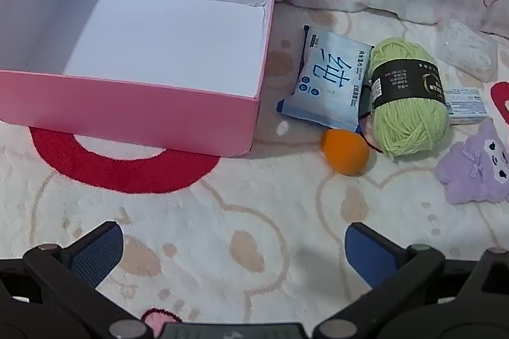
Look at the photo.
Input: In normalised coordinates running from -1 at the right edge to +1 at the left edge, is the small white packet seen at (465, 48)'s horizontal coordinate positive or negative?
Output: negative
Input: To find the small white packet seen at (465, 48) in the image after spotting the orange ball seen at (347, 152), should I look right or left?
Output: right
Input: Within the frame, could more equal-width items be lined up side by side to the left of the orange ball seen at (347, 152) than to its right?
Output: yes
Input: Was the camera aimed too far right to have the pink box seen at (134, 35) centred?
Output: yes
